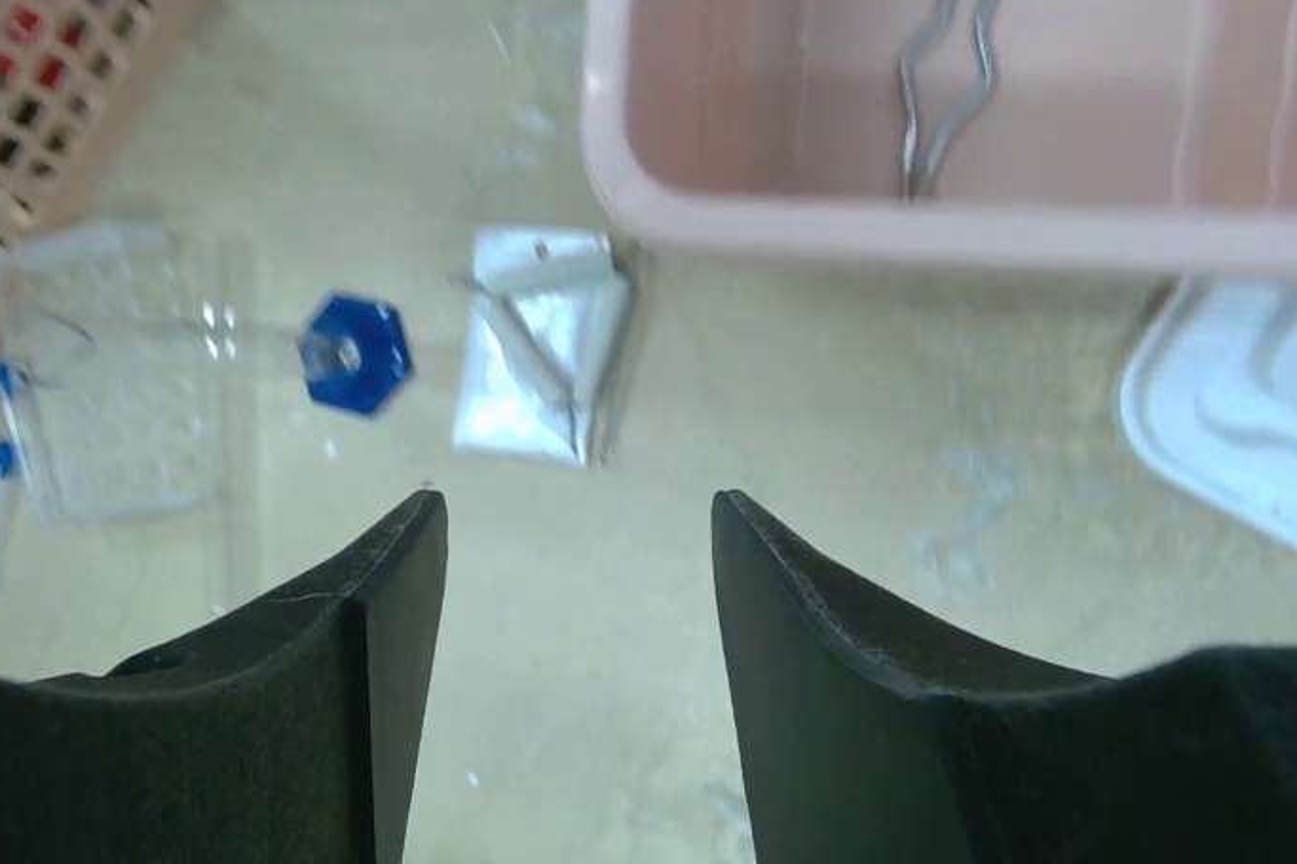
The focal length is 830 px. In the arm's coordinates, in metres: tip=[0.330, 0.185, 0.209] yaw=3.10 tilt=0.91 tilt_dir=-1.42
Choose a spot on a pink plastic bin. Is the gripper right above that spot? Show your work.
Pink plastic bin: at (1166, 150)
Going straight down, the gripper lands at: (699, 452)
Gap right in the picture ≈ 0.168 m
Gap up in the picture ≈ 0.110 m
Picture right, in the arm's axes = (cos(yaw), sin(yaw)) = (cos(3.10), sin(3.10)) = (-0.999, 0.042)
Picture up, in the arm's axes = (-sin(yaw), cos(yaw)) = (-0.042, -0.999)
Move = gap right × picture right + gap up × picture up = 0.168 × (-0.999, 0.042) + 0.110 × (-0.042, -0.999) = (-0.172, -0.103) m
Target = tip + move = (0.330, 0.185) + (-0.172, -0.103) = (0.158, 0.082) m
Length of the move = √((-0.172)² + (-0.103)²) = 0.200 m
Lined up (within 0.02 m)? 0.200 ≥ 0.02, so no
